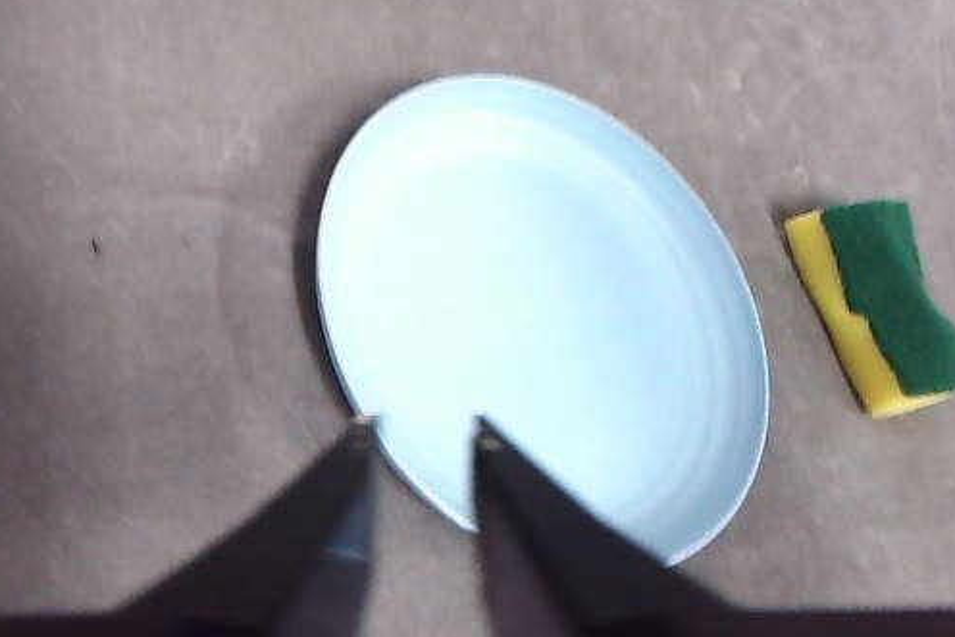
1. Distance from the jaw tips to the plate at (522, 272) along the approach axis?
8 inches
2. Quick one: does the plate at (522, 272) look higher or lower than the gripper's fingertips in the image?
higher
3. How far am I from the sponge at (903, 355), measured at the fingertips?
13 inches
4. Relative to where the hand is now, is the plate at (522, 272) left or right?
right
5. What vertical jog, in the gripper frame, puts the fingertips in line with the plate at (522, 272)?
2 inches down
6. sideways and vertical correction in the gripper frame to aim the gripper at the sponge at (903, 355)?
8 inches to the right, 4 inches down
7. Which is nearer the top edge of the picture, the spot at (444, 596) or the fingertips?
the fingertips
